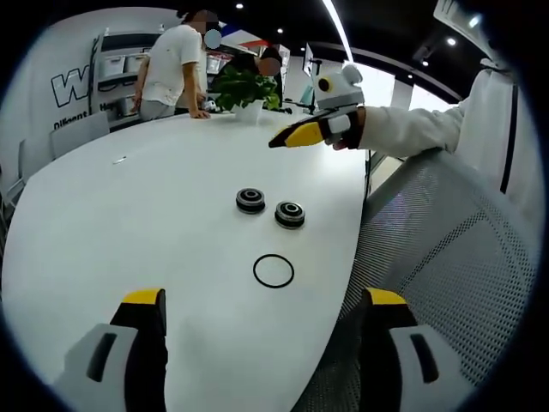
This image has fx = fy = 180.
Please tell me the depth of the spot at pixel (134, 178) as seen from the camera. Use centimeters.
29.5
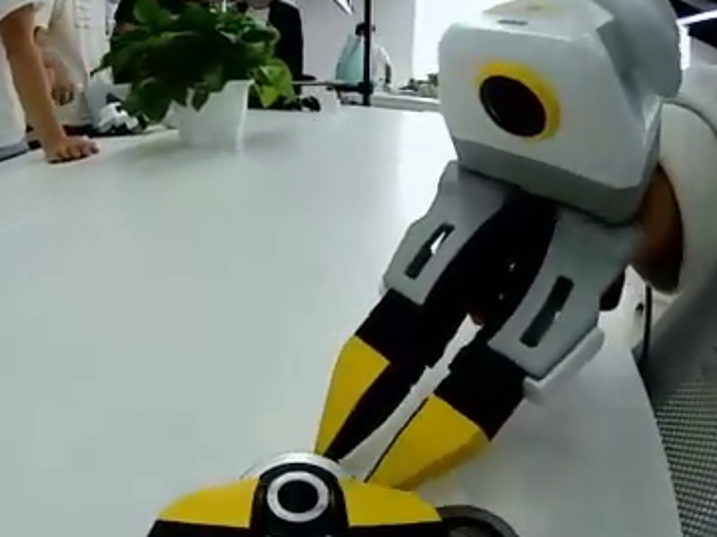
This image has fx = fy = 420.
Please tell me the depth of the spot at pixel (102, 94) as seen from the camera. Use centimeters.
100.5
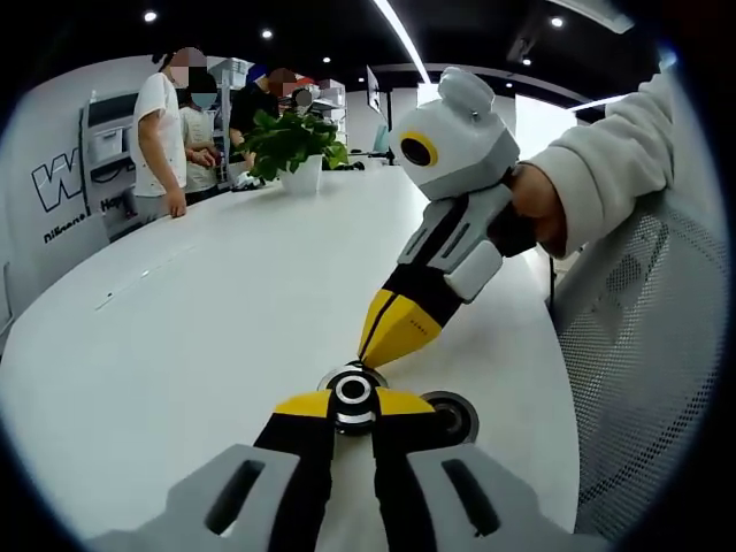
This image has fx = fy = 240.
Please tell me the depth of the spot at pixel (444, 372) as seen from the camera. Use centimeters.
15.7
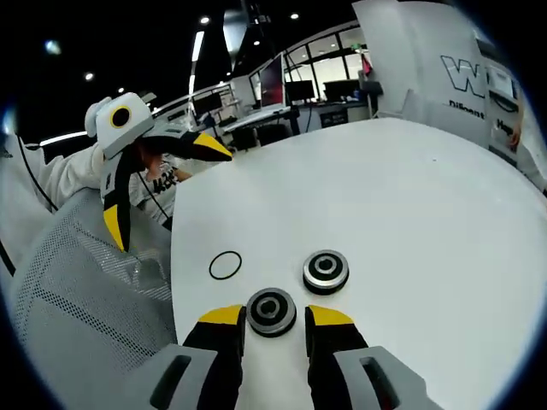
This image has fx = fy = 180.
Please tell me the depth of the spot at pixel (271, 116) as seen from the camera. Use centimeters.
58.8
